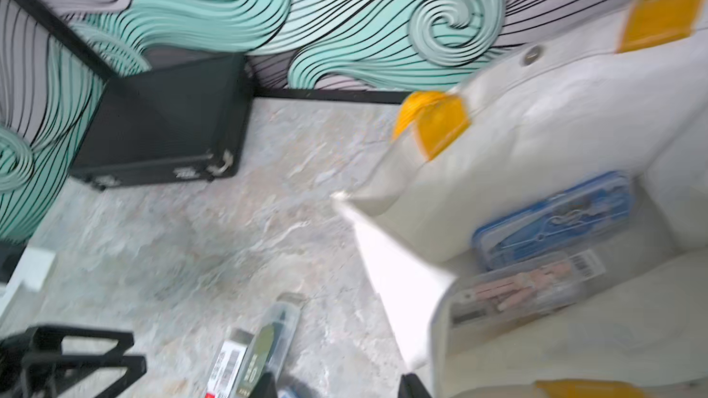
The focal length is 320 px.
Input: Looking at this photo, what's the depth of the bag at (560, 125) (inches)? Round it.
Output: Around 10 in
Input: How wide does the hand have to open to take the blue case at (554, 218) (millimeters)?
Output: Around 54 mm
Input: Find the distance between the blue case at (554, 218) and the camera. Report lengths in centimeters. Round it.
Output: Around 31 cm
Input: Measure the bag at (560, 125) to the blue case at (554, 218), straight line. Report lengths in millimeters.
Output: Around 105 mm
